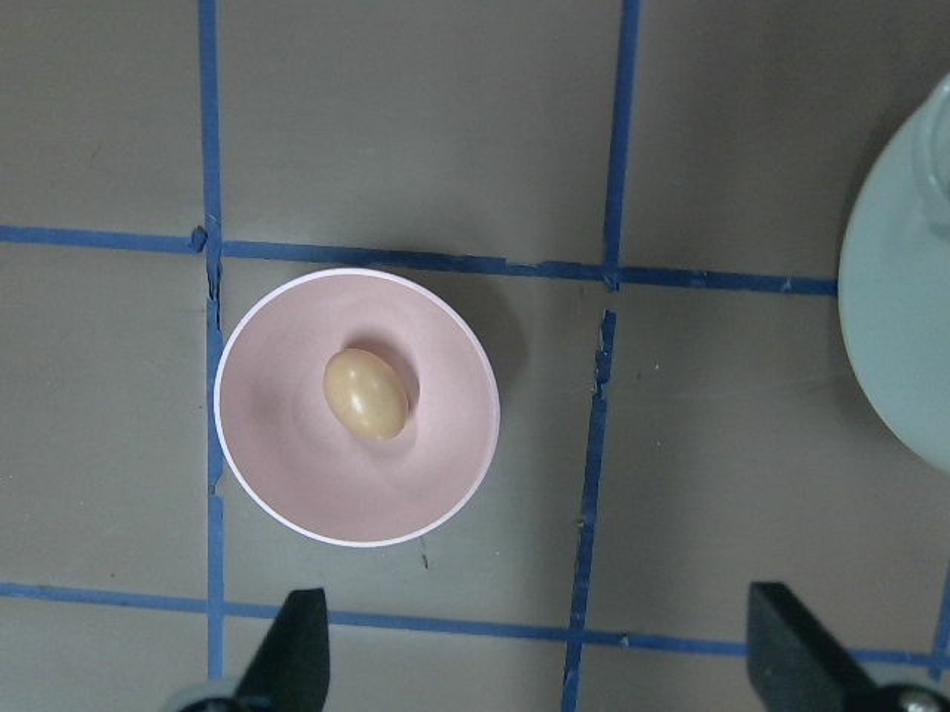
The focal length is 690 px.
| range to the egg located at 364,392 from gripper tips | 24 cm. |
